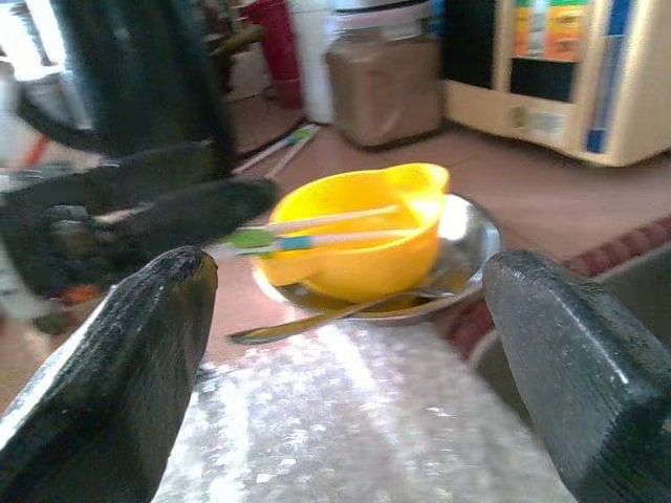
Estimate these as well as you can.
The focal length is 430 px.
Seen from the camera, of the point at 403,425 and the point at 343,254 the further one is the point at 343,254.
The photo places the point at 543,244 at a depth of 306 millimetres.
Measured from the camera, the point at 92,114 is 422 millimetres away.
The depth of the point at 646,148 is 339 millimetres.
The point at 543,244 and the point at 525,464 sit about 191 millimetres from each other.
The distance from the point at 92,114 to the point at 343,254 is 339 millimetres.
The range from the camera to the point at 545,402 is 74 millimetres.
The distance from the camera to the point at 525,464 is 155 millimetres.
